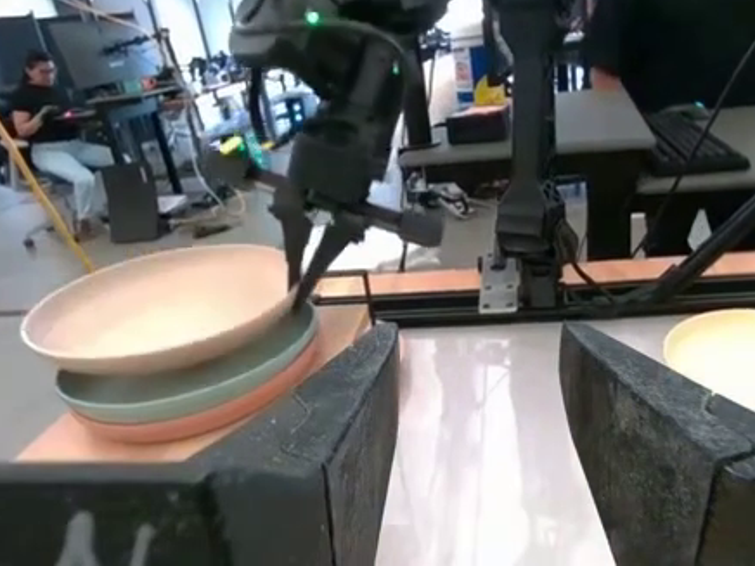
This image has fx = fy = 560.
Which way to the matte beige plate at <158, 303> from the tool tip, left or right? Left!
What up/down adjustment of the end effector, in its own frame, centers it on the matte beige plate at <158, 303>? You'd move 14.1 cm down.
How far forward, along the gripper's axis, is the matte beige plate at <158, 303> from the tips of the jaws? Looks like 33.5 cm.
